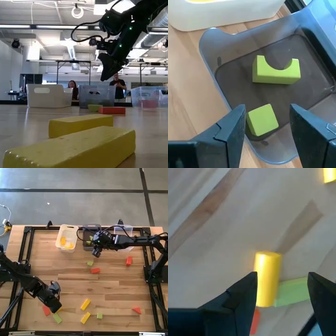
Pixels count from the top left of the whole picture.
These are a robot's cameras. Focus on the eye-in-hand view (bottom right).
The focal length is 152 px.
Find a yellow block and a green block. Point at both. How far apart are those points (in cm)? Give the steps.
Yellow block: pixel (268, 278), depth ~ 17.3 cm
Green block: pixel (291, 293), depth ~ 21.1 cm
Gap in the image plane ~ 4.2 cm
Depth gap = 21.1 - 17.3 = 3.8 cm
Distance = sqrt(gap in the image plane**2 + depth gap**2) = sqrt(4.2**2 + 3.8**2) = 5.7 cm
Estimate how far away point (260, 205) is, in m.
0.178
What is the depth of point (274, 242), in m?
0.196
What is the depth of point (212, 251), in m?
0.168
